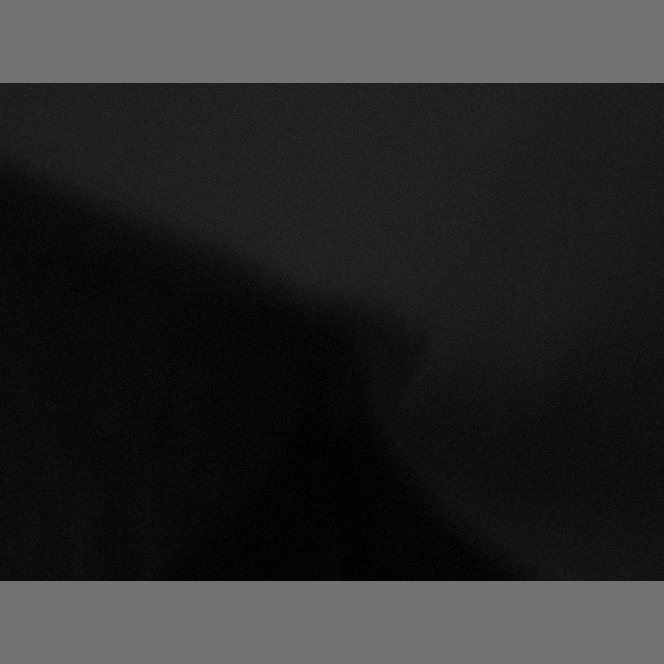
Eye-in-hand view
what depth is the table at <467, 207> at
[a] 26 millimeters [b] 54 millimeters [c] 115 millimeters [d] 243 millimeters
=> c
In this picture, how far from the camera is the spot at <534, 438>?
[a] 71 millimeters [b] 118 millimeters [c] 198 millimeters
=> b
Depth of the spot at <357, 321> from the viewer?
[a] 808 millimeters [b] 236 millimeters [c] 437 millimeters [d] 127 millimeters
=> d
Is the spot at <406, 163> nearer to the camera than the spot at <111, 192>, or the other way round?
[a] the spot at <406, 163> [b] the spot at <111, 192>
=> a
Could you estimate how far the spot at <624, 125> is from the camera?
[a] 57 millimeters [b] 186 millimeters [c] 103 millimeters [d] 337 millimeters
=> c
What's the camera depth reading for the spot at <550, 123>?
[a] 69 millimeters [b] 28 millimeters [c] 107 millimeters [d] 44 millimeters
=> c
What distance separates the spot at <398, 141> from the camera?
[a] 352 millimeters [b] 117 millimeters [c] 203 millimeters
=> b
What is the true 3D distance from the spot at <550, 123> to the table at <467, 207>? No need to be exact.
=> 23 millimeters
